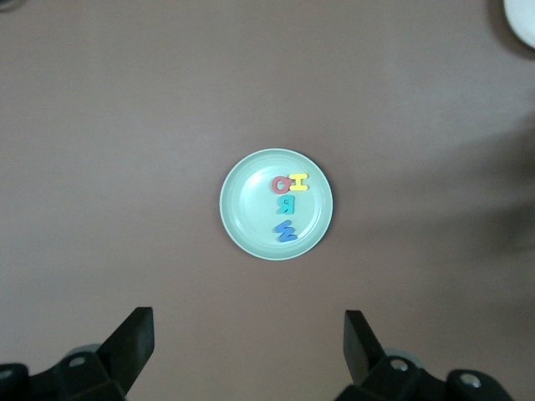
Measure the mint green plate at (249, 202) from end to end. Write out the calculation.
Real size ≈ 19.9 cm
Opposite edges: (220, 204), (332, 204)
Size in the image = 332 − 220 = 112 px
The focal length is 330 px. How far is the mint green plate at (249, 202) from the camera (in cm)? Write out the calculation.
Depth = focal length × real size / size in the image = 330 × 19.9 / 112 = 58.6 cm
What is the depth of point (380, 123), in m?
0.569
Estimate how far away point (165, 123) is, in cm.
59.0
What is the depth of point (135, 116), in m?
0.591
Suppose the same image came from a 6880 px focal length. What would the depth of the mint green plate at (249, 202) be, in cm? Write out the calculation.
Depth = focal length × real size / size in the image = 6880 × 19.9 / 112 = 1222.4 cm
